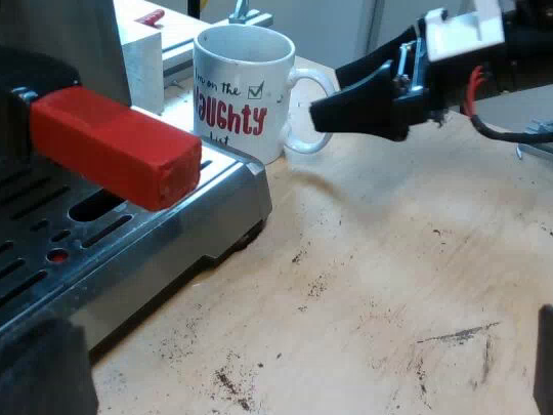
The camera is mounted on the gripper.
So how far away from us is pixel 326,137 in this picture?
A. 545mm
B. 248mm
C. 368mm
A.
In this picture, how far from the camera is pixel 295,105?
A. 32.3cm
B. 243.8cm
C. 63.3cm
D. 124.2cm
C.
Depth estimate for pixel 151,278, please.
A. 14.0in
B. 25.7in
A.
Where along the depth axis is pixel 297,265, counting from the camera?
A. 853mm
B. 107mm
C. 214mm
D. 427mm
D.
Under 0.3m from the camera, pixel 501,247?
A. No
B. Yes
A.
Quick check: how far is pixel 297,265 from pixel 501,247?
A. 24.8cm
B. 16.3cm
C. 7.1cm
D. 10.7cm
B.
